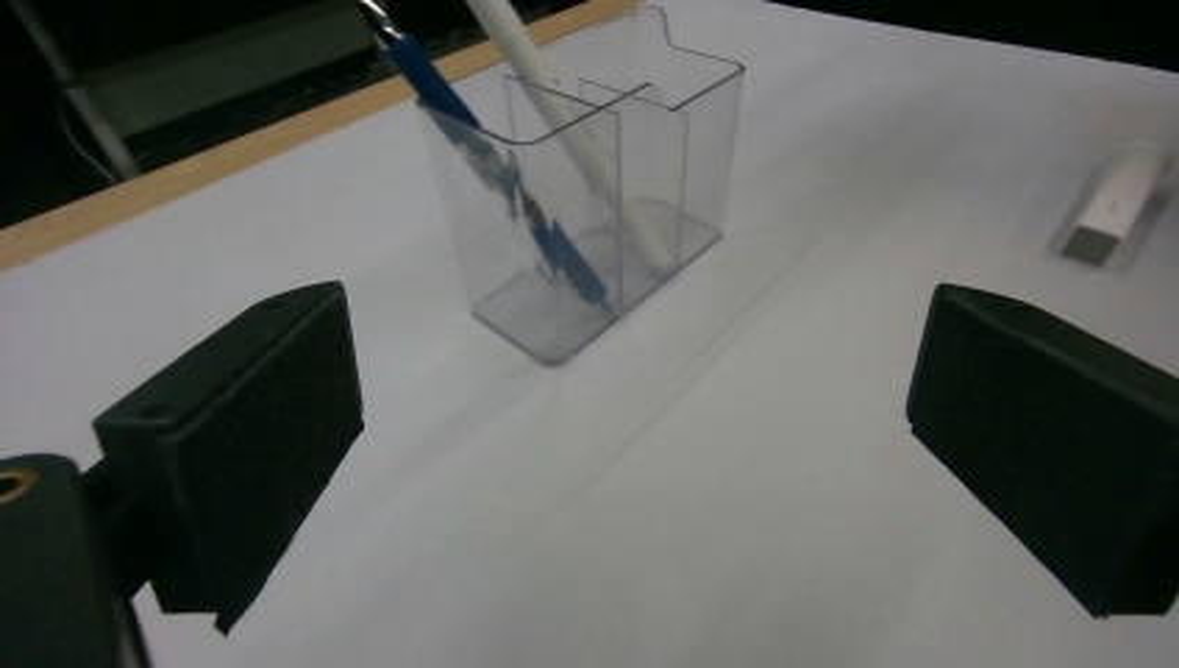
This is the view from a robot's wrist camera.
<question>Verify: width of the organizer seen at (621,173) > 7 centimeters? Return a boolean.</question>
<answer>true</answer>
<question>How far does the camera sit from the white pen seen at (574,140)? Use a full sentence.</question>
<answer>From where the picture was taken, the white pen seen at (574,140) is about 19.7 centimeters away.</answer>
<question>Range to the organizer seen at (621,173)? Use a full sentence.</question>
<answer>The organizer seen at (621,173) is at a depth of 22.4 centimeters.</answer>
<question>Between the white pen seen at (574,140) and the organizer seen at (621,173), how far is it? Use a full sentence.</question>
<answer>Between the organizer seen at (621,173) and the white pen seen at (574,140), the distance is 3.2 centimeters.</answer>
